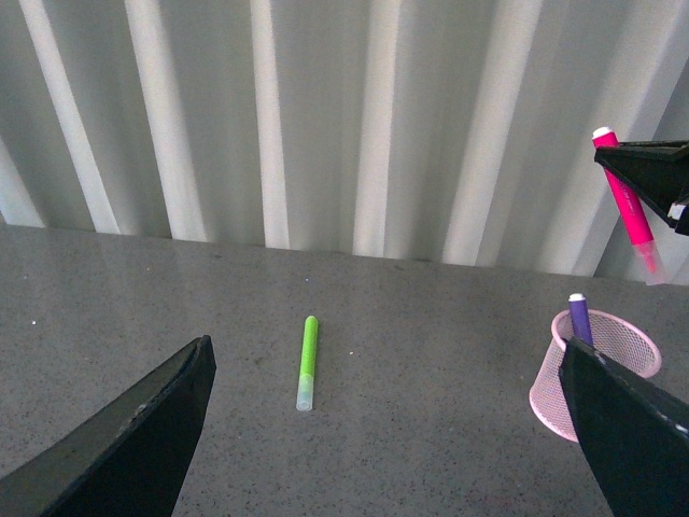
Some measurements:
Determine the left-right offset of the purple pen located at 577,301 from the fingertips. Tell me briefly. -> Should be 0.211 metres right.
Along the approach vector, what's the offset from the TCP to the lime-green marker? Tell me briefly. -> Close to 0.235 metres.
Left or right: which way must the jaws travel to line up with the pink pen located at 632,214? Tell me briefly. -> It's right for the pink pen located at 632,214.
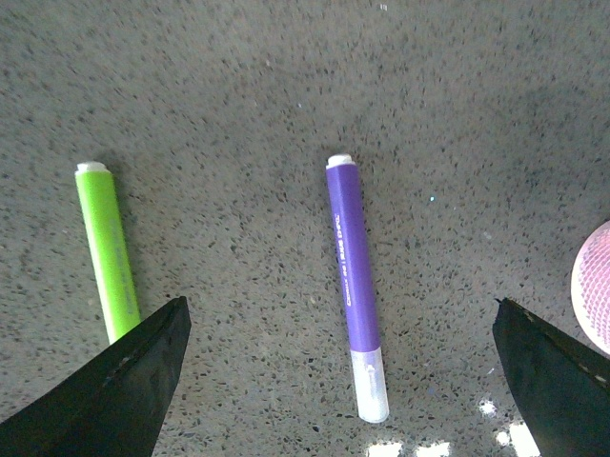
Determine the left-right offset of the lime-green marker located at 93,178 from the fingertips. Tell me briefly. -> Should be 0.108 metres left.
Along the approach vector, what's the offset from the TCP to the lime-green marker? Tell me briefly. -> Close to 0.089 metres.
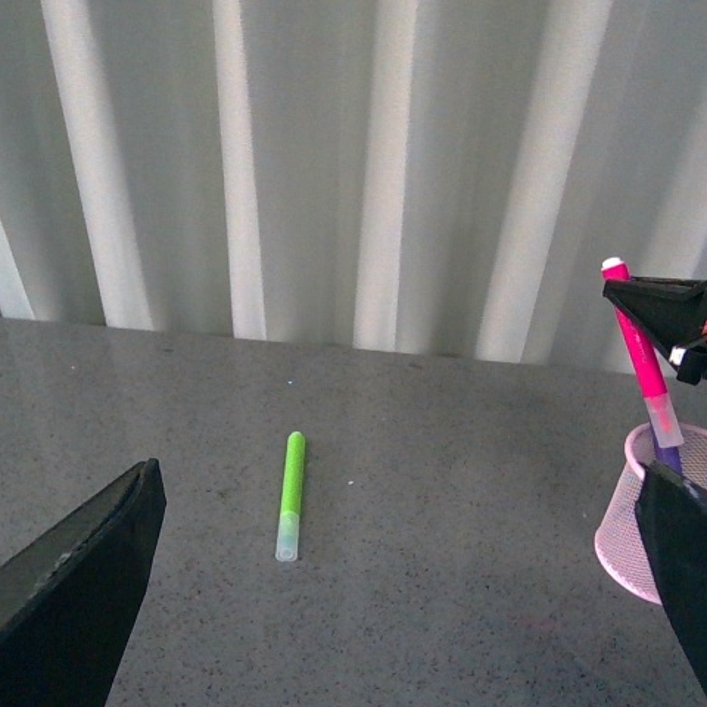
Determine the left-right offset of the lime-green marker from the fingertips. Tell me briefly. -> Should be 0.048 metres left.
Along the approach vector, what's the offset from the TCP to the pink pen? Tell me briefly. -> Close to 0.232 metres.
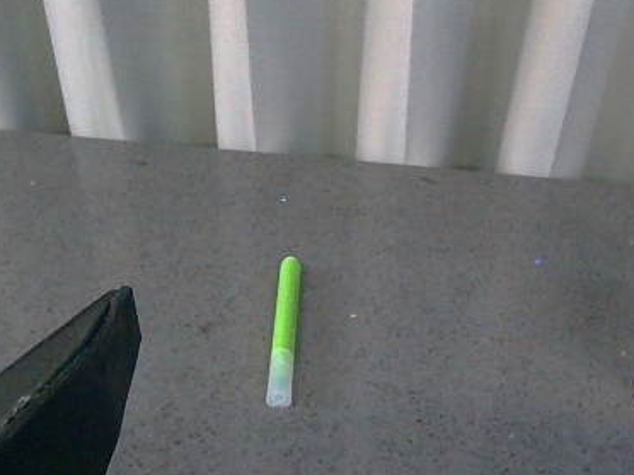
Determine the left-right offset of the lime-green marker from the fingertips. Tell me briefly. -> Should be 0.049 metres left.
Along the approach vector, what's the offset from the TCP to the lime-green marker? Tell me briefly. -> Close to 0.244 metres.
